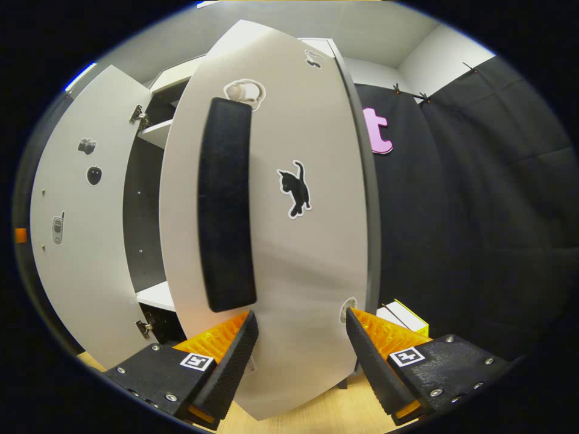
Q: By how much does the camera's distance to point (373, 105) exceed its distance to point (134, 241)?
A: 393 mm.
Q: Measured from the camera, is point (151, 320) farther than point (176, 337)?
A: Nope.
Q: Estimate the camera's range to point (390, 272).
A: 678 mm.
Q: How distant is point (134, 241) from point (390, 272)?
A: 887 mm.
Q: By how much does the camera's distance to point (388, 252) exceed its distance to point (224, 351)?
A: 604 mm.
